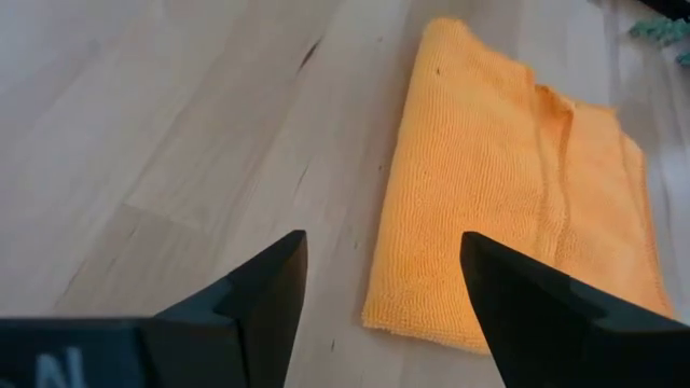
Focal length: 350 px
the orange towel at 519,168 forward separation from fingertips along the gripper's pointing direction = 9.9 centimetres
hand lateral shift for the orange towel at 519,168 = right by 9.0 centimetres
